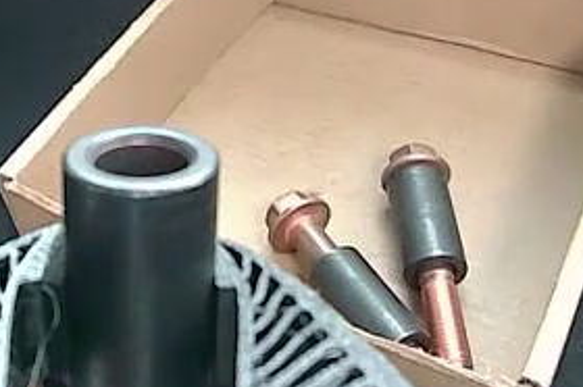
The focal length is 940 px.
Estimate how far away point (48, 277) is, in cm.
11.9
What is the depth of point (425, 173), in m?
0.286
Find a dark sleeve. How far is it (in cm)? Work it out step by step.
Position in the image: (140, 298)
Edges: (63, 289), (215, 291)
Span in the image = sqrt((215 - 63)^2 + (291 - 289)^2) = 152 px
Actual span ≈ 1.9 cm
Distance from the camera = focal length * actual span / span in the image = 940 * 1.9 / 152 = 11.8 cm
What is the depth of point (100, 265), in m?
0.113
